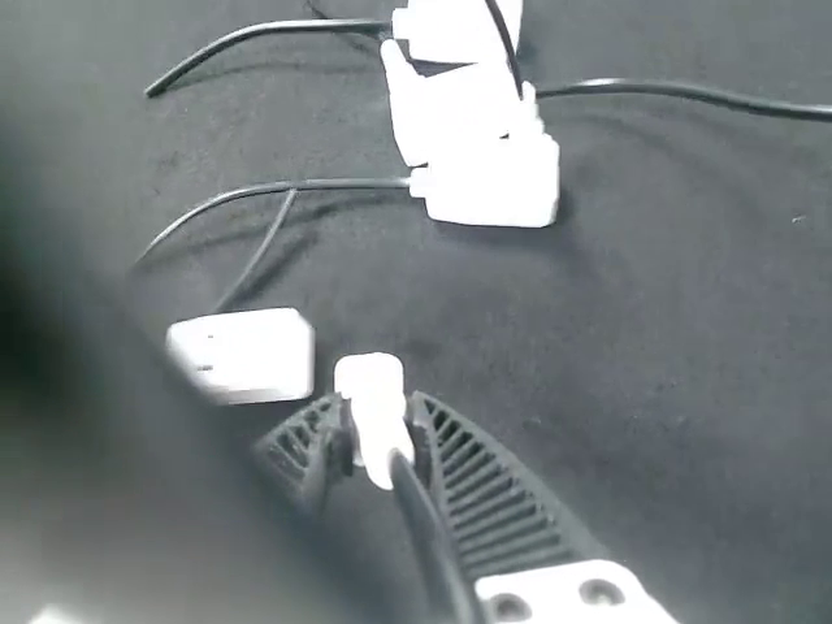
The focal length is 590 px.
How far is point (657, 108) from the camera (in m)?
0.23
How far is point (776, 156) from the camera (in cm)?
21.9
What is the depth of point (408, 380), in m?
0.21
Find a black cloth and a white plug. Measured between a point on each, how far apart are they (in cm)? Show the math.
Black cloth: at (640, 343), depth ~ 20.2 cm
White plug: at (252, 356), depth ~ 20.6 cm
Difference in the image plane ~ 13.3 cm
Depth difference = 20.6 - 20.2 = 0.4 cm
Total distance = sqrt(difference in the image plane**2 + depth difference**2) = sqrt(13.3**2 + 0.4**2) = 13.3 cm
